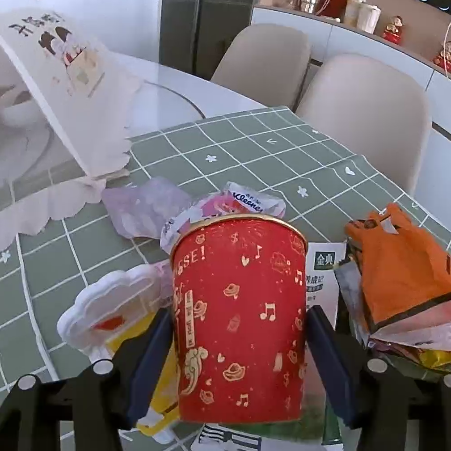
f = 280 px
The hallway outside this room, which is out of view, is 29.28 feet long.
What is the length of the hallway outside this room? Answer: The hallway outside this room is 29.28 feet long.
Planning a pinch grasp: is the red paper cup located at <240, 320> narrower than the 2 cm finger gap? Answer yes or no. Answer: No
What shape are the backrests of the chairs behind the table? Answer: The backrests of the chairs are broad with rounded tops.
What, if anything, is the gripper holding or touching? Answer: A red cylindrical container
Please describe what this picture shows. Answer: The picture shows a two-fingered black gripper at a table with a green checked cloth, on which various packages and wrappers lie, with chairs and cabinets in the background.
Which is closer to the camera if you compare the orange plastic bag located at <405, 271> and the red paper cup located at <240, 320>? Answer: Closer: the red paper cup
